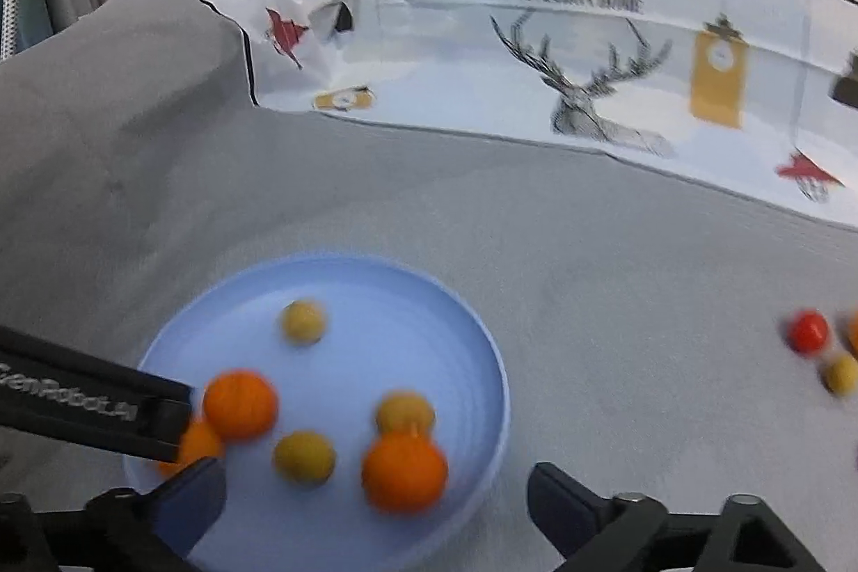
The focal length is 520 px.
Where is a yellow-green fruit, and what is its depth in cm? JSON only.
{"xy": [303, 456], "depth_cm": 23.5}
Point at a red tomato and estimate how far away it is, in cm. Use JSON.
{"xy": [808, 333], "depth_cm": 25.1}
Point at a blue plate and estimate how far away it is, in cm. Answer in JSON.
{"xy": [399, 330], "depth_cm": 29.0}
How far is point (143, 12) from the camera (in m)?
0.348
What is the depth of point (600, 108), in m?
0.452
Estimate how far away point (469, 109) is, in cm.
46.7
